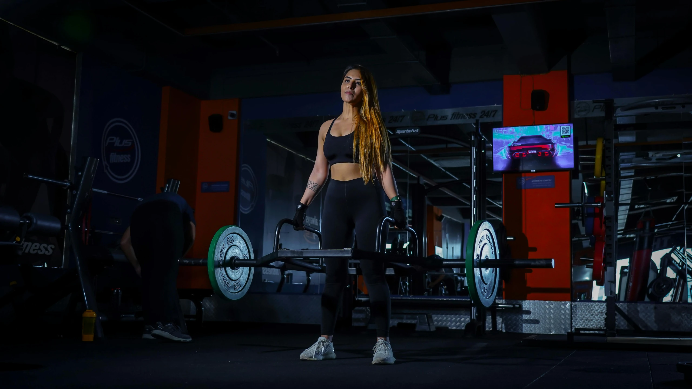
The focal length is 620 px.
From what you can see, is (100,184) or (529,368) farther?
(100,184)

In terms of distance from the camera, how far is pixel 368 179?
119 inches

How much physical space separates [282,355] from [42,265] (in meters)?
3.74

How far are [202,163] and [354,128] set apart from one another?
17.7ft

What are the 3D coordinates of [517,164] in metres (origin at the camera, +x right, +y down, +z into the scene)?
(1.90, -0.34, 6.81)

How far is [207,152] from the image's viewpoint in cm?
816

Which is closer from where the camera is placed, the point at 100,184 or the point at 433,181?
the point at 100,184

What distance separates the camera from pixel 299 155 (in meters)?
8.55

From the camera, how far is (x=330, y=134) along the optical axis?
10.4 ft

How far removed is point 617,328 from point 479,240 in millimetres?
3397

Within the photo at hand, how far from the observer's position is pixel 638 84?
6.80 meters

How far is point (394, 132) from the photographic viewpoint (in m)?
7.60

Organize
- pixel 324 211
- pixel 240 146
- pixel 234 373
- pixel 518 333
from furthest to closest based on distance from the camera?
pixel 240 146 → pixel 518 333 → pixel 324 211 → pixel 234 373

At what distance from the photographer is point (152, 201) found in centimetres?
410

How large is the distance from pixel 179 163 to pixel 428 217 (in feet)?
11.0

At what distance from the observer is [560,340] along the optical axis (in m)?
4.70

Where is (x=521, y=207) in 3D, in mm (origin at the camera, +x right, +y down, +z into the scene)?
(1952, 146, 6848)

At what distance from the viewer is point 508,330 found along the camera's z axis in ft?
21.2

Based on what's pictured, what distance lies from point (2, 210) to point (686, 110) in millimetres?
6475

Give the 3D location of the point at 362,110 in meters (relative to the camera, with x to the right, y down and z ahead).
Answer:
(0.08, -0.43, 3.17)

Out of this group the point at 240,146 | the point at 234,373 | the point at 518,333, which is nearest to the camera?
the point at 234,373

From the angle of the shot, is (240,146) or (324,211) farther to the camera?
(240,146)

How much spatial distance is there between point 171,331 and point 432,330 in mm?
3127
